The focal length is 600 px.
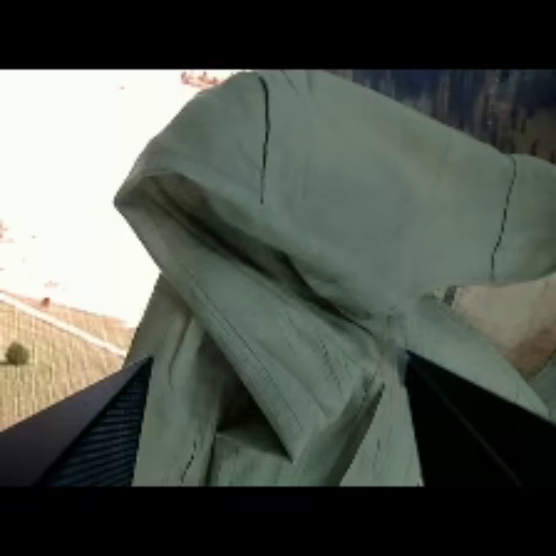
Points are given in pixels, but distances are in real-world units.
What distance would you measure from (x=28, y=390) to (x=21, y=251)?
6.6 cm

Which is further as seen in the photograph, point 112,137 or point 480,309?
point 480,309

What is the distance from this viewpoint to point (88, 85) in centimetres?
27.2

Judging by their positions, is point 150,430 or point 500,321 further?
point 500,321

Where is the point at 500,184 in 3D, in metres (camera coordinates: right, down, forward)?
(0.152, -0.065, 0.377)

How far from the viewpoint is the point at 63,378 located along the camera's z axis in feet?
0.937

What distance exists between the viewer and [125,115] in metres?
0.281

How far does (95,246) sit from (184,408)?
9.0 centimetres

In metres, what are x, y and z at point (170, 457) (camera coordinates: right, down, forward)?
(-0.044, 0.085, 0.295)

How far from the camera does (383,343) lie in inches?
13.53

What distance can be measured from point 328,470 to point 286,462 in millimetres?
28

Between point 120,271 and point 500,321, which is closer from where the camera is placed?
point 120,271

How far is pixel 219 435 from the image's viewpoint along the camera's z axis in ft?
0.995

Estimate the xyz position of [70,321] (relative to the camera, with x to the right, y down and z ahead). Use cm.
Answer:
(-9.0, 1.6, 28.4)

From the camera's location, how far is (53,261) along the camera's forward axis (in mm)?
277

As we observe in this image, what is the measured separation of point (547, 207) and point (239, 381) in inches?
9.23

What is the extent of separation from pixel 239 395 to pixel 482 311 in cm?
18.8

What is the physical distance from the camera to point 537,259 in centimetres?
39.7

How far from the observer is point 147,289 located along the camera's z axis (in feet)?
0.975

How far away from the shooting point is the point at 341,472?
33.0 cm

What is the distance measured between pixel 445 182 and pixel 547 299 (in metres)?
0.130
